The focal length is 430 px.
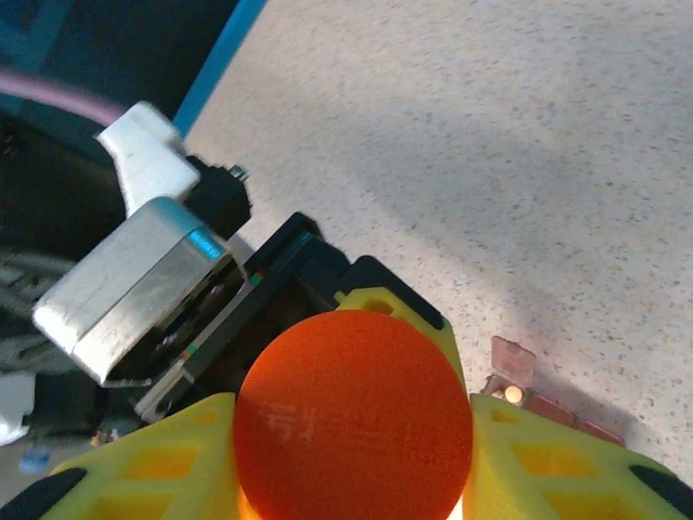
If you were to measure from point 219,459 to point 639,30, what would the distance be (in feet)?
1.261

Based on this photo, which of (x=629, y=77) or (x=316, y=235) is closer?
(x=316, y=235)

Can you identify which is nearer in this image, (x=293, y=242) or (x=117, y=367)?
(x=117, y=367)

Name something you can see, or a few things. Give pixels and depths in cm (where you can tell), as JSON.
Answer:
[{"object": "round orange cap", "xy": [352, 417], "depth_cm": 7.7}, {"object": "pale pill", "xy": [512, 393]}]

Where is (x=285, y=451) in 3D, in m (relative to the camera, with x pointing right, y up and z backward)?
(-0.011, -0.034, -0.077)

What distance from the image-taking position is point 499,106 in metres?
0.349

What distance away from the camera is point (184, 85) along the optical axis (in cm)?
64.6

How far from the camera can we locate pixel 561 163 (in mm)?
312

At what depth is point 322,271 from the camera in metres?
0.158

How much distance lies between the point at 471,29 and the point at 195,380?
0.382 metres

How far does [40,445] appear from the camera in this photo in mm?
412

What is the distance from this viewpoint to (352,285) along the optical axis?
15.5 centimetres

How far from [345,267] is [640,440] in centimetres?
22.4

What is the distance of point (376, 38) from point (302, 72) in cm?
10.0

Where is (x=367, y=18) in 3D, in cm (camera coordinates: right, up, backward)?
(2.1, 26.7, -45.7)

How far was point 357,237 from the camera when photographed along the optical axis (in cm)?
40.0

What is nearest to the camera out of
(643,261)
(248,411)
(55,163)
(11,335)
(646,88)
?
(248,411)

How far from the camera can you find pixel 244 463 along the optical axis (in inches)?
2.53
